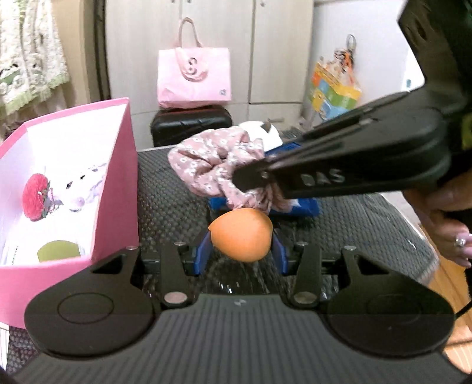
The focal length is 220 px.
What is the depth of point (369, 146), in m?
0.063
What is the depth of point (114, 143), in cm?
16.6
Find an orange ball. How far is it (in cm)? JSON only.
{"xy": [240, 235], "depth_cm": 13.4}
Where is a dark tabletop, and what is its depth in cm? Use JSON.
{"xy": [171, 189], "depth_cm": 29.4}
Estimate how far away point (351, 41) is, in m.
0.729
